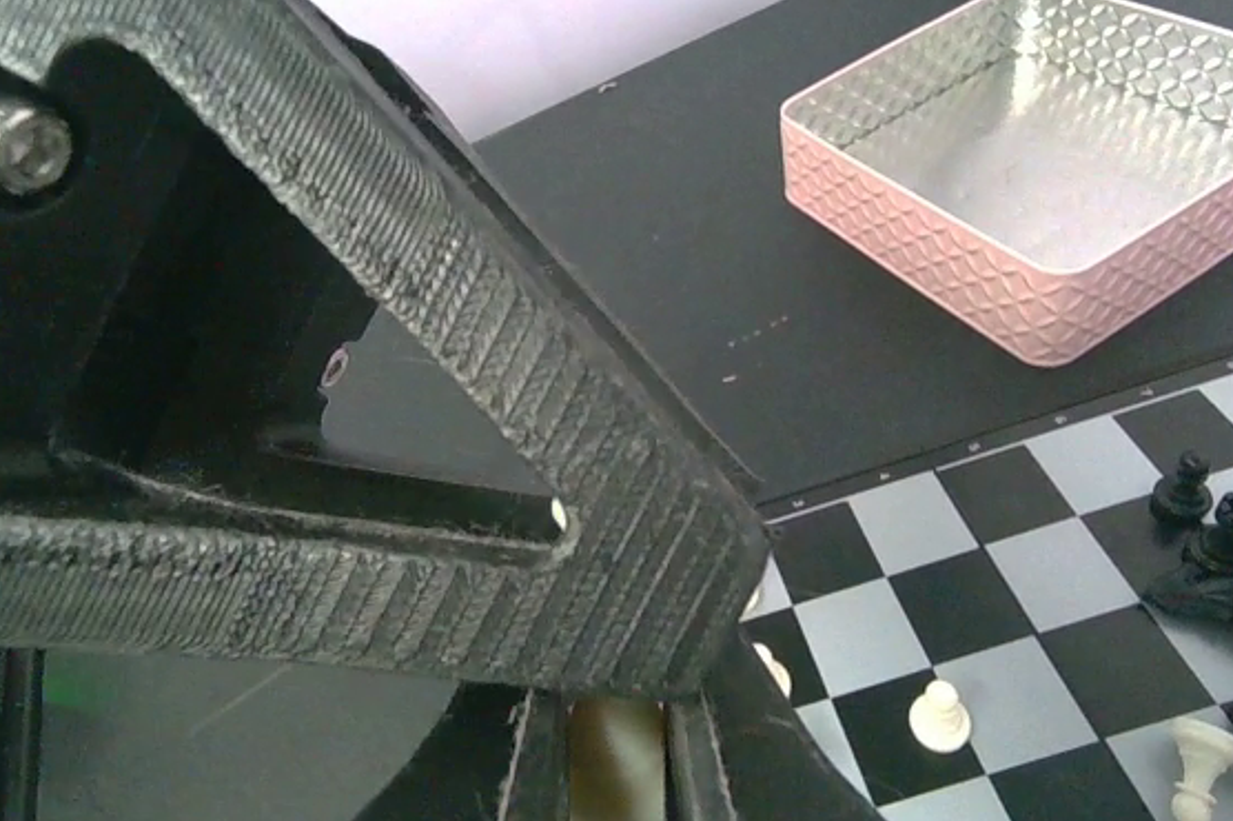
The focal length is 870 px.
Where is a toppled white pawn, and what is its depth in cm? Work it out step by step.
Location: (939, 720)
Endpoints: (919, 742), (959, 701)
Span in pixels = sqrt((959 - 919)^2 + (742 - 701)^2) = 57 px
Actual span ≈ 1.6 cm
Depth = focal length * actual span / span in pixels = 870 * 1.6 / 57 = 24.4 cm
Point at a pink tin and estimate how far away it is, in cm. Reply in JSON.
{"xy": [1047, 156], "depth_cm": 41.9}
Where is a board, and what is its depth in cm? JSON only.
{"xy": [987, 564], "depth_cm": 27.3}
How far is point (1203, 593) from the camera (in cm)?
24.1
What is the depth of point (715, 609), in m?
0.07
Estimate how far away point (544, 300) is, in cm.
6.3
